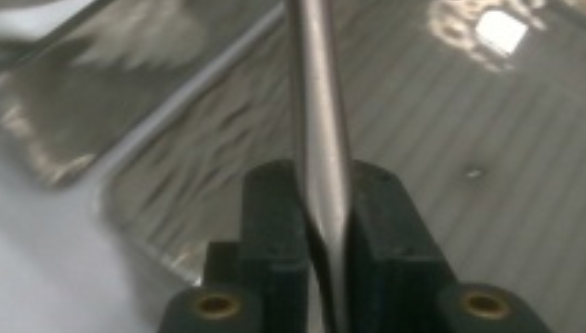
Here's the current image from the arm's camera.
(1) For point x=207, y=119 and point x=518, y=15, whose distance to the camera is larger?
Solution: point x=518, y=15
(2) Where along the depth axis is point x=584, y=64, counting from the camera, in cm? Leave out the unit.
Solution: 29.5
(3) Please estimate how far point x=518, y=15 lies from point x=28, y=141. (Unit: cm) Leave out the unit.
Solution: 23.9
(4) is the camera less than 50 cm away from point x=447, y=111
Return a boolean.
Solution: true
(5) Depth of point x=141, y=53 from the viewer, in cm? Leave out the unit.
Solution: 20.9
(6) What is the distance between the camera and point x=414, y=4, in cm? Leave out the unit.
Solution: 29.8
